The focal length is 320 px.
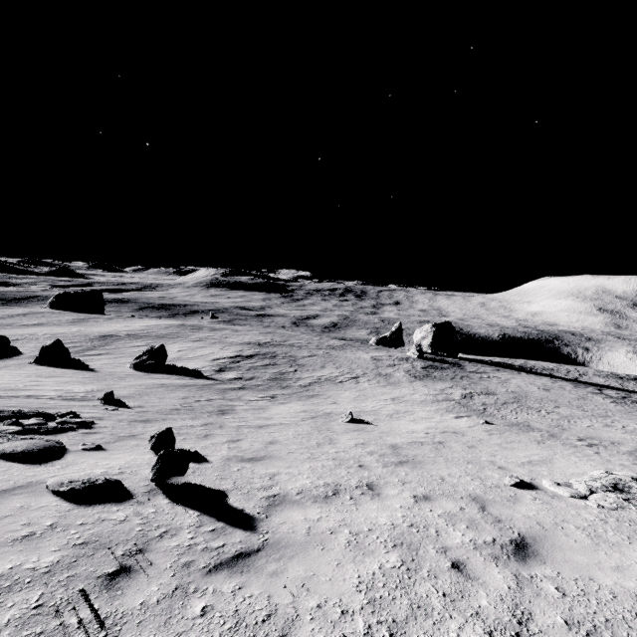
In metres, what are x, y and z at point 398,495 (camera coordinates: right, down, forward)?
(1.65, 3.65, 6.57)

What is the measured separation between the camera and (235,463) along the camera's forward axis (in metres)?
7.74

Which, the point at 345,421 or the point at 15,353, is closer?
the point at 345,421

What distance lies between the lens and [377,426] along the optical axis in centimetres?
1408

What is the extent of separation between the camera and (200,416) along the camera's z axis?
1354 cm

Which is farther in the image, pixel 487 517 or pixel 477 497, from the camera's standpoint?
pixel 477 497

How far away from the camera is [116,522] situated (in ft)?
14.8

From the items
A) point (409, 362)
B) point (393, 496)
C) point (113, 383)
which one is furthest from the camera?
point (409, 362)

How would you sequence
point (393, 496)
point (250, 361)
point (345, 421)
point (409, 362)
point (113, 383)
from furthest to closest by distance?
point (409, 362)
point (250, 361)
point (113, 383)
point (345, 421)
point (393, 496)

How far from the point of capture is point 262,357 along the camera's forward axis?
3519 cm

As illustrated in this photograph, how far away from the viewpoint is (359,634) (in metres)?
3.02

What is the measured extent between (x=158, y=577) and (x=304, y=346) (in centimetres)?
4163

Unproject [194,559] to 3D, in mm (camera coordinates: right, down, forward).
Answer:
(-1533, 2985, 3939)

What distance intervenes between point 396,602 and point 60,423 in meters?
10.8

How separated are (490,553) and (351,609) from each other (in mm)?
2479

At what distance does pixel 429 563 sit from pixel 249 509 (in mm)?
2948

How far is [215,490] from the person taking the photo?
19.9ft

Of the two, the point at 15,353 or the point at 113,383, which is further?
the point at 15,353

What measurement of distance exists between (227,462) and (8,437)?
4908 millimetres

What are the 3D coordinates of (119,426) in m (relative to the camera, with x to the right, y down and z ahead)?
(-6.54, 3.55, 10.48)

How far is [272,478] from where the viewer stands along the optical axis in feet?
23.0

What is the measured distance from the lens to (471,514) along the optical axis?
232 inches

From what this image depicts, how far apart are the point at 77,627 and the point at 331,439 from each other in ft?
28.8
